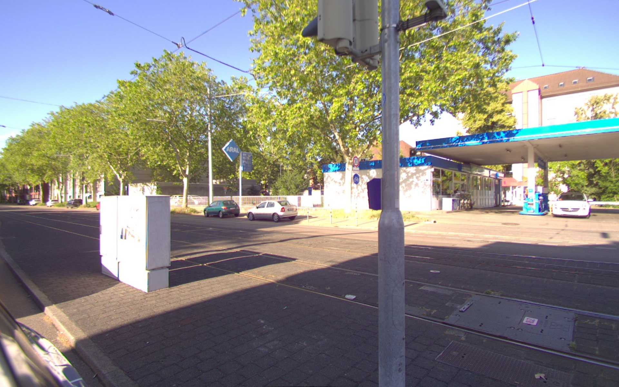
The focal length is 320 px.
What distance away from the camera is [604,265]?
6258 millimetres

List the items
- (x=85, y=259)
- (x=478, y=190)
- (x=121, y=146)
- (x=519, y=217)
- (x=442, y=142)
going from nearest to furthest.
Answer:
1. (x=85, y=259)
2. (x=519, y=217)
3. (x=442, y=142)
4. (x=478, y=190)
5. (x=121, y=146)

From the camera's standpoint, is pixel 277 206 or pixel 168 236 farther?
pixel 277 206

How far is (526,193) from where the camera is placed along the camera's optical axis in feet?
163

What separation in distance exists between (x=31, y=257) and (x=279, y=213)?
46.2 feet

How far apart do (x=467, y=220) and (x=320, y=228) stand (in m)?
8.50

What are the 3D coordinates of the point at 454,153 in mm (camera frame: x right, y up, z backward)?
(11588, 2947, -24932)

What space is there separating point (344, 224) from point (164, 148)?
1009 inches

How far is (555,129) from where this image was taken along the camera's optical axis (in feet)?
58.9

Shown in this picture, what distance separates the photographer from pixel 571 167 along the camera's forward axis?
37.2m

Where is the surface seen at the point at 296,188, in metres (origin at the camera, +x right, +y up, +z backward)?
(-0.83, 0.41, -33.07)

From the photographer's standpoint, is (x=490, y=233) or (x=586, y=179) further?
(x=586, y=179)

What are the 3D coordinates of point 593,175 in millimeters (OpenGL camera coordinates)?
(38777, 2245, -43244)

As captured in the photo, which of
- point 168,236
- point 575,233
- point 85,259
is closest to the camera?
point 168,236

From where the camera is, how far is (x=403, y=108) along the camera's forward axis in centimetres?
194

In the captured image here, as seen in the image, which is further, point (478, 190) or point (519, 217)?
point (478, 190)

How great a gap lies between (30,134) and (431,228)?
72663 millimetres

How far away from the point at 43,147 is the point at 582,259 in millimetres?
75403

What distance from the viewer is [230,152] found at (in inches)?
1204

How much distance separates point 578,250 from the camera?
27.6 ft

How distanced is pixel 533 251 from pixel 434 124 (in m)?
13.9

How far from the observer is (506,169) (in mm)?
58567

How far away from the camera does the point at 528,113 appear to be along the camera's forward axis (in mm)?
49330
